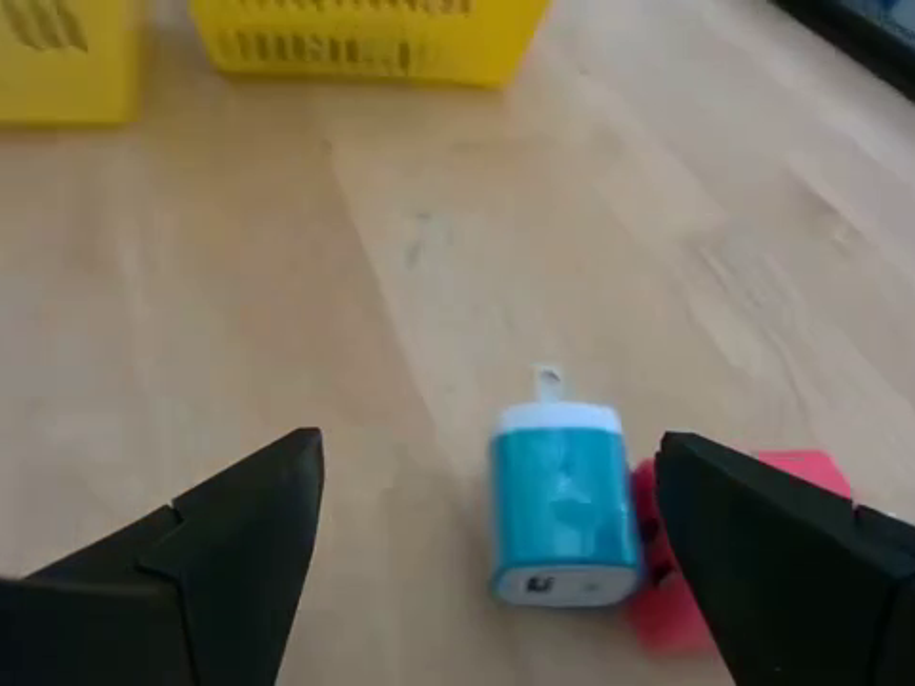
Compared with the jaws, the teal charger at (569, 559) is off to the right.
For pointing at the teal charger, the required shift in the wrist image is down.
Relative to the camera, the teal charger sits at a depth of 11.1cm.
